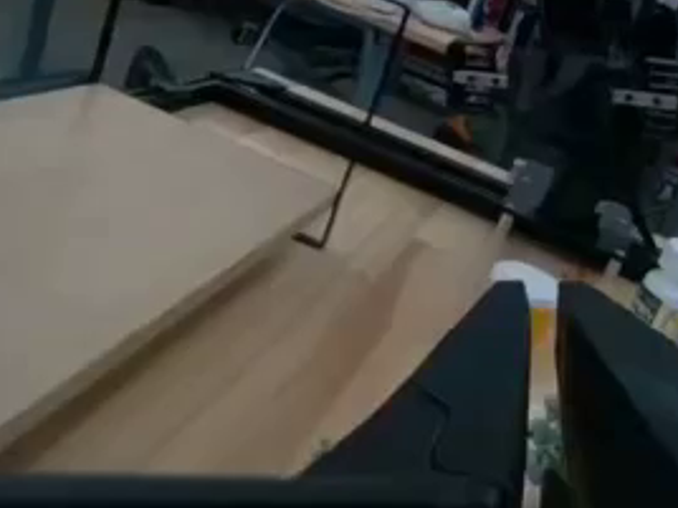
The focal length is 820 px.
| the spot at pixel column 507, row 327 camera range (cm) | 8.8 |
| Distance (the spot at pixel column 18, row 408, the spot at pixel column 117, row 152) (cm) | 24.0 |
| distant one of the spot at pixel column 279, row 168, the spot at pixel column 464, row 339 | spot at pixel column 279, row 168 |
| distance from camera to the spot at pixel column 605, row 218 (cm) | 73.5 |
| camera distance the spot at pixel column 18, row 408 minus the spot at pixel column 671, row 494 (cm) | 24.0 |
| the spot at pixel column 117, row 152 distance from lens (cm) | 51.4 |
